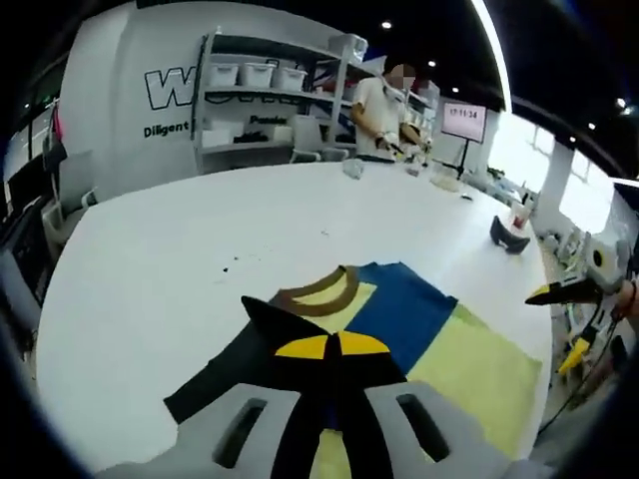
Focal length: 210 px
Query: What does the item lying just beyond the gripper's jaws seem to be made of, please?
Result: Fabric
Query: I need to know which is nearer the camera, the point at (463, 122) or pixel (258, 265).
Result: The closer one is pixel (258, 265).
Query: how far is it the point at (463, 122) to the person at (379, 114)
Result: About 40.4 inches apart.
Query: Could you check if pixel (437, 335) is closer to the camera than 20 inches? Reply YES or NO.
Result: YES.
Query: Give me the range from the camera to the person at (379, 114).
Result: The camera is 50.1 inches from the person at (379, 114).
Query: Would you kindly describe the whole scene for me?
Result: A gripper with black and yellow tips reaches over a large white table where a colour-blocked garment is spread out, while another similar gripper is visible at the right. At the far end, a person in a light top stands near shelves holding white bins. The room has a dark ceiling with bright lights, a screen on a stand and windows on the right.
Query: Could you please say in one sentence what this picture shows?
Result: A wide-angle view from a gripper shows a multicoloured shirt lying on a big white table, with a person standing at the far end.
